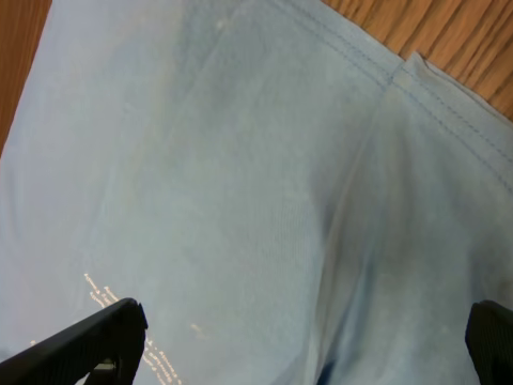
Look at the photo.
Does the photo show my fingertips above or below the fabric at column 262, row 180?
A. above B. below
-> B
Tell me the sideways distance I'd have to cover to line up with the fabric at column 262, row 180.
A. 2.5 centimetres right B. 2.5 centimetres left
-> B
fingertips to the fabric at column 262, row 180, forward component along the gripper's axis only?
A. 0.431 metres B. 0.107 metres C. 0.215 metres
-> B
